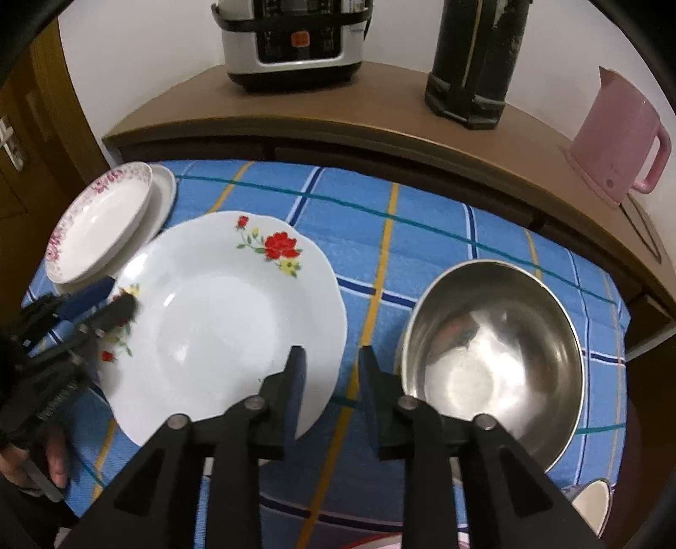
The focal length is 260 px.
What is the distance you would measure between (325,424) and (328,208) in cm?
17.3

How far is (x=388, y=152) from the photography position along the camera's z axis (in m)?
0.24

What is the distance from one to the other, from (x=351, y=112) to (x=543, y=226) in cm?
27.5

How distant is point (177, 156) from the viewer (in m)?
0.31

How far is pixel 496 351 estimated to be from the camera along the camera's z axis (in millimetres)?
145

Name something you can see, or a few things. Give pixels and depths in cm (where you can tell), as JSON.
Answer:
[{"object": "metal handle", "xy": [10, 145]}, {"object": "blue checked cloth", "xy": [422, 228], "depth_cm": 21.4}, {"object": "brown wooden door", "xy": [25, 126]}, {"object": "dark cord", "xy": [644, 236]}]

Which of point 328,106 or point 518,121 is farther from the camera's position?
point 518,121

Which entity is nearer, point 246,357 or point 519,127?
point 246,357

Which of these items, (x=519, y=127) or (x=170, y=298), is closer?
(x=170, y=298)

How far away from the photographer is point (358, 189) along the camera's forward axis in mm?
235

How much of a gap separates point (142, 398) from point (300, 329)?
12.0 cm

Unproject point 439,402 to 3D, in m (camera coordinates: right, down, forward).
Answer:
(0.067, 0.070, 0.138)

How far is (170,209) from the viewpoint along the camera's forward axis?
22.5 centimetres

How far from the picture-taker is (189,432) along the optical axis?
0.204 feet

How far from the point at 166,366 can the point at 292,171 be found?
0.22m

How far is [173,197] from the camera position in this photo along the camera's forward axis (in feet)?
0.73

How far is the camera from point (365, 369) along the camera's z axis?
102 millimetres

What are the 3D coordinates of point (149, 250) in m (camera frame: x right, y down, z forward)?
(-0.143, -0.030, 0.167)
